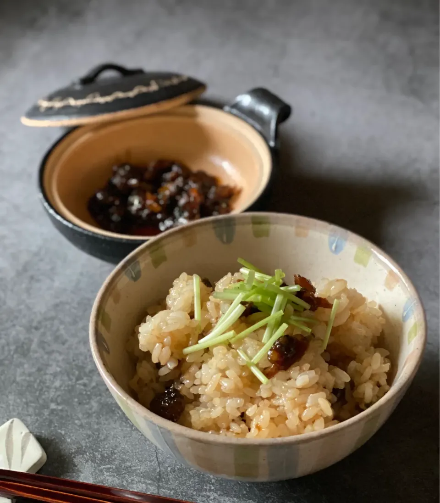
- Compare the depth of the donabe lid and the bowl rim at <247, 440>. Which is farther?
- Between the donabe lid and the bowl rim at <247, 440>, the greater distance from the camera belongs to the donabe lid.
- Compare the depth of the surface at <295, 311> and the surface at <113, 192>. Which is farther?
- Between the surface at <295, 311> and the surface at <113, 192>, the greater distance from the camera belongs to the surface at <113, 192>.
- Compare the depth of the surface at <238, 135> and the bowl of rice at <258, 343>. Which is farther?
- Between the surface at <238, 135> and the bowl of rice at <258, 343>, the greater distance from the camera belongs to the surface at <238, 135>.
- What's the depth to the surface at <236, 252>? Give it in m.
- From where the picture was taken, the surface at <236, 252> is about 0.331 m away.
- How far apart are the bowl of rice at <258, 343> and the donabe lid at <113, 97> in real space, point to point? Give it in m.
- As the crow flies, the bowl of rice at <258, 343> to the donabe lid at <113, 97> is 0.180 m.
